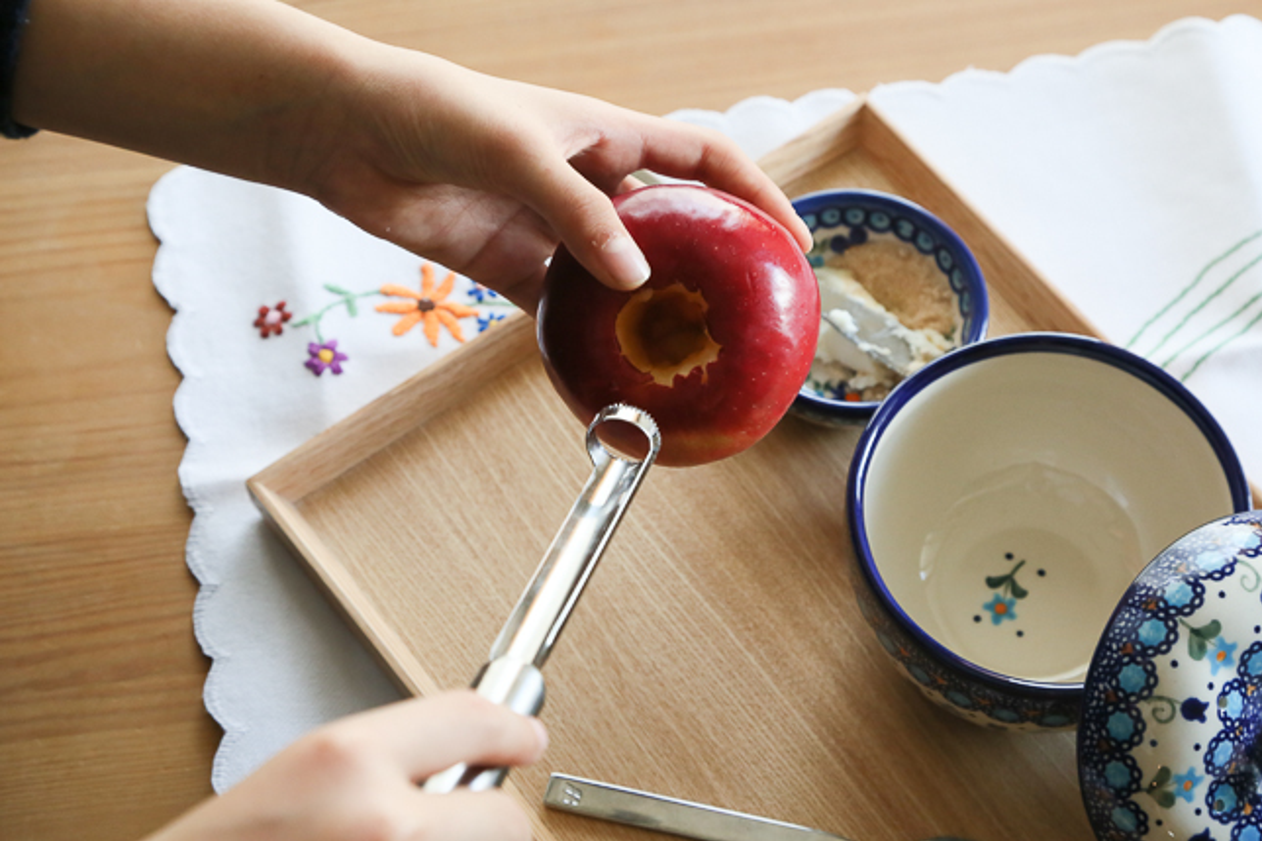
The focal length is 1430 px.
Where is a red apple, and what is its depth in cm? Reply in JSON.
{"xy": [686, 324], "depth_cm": 40.1}
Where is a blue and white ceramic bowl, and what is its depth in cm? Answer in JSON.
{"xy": [1023, 516], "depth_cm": 49.3}
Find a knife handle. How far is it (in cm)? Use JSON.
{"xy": [710, 824], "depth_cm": 42.2}
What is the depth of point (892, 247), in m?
0.51
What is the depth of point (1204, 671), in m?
0.36
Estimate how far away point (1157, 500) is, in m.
0.46
